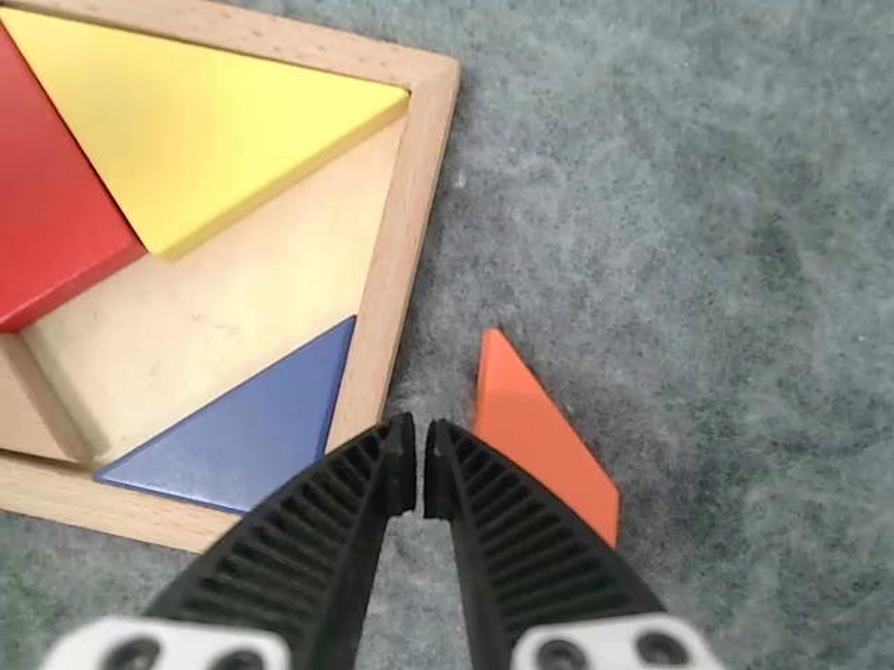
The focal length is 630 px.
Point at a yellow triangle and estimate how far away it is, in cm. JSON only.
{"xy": [193, 133], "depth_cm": 14.6}
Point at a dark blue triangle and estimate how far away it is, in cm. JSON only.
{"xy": [249, 440], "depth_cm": 14.2}
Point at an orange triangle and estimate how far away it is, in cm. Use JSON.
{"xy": [520, 422], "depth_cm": 14.2}
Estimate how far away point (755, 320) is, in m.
0.155
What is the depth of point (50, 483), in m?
0.141
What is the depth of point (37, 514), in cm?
14.1
